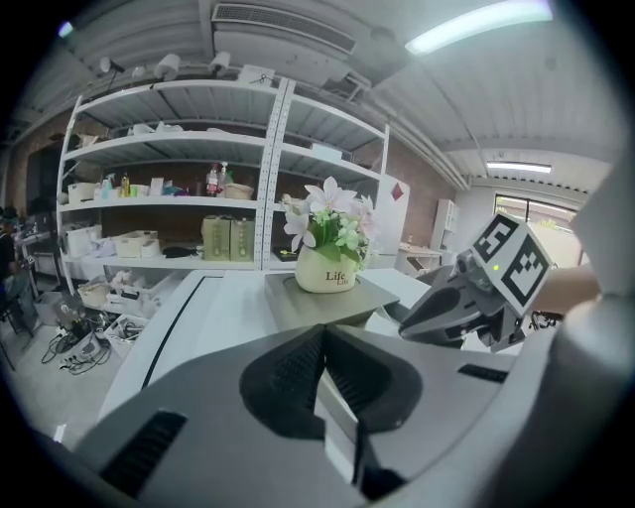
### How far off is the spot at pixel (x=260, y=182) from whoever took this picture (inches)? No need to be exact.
34

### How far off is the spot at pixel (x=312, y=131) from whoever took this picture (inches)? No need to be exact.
50

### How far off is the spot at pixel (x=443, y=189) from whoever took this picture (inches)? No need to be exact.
113

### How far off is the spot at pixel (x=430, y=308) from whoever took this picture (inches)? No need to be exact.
7

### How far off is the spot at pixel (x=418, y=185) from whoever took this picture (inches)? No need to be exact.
95

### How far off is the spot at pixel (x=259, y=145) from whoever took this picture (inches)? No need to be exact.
31

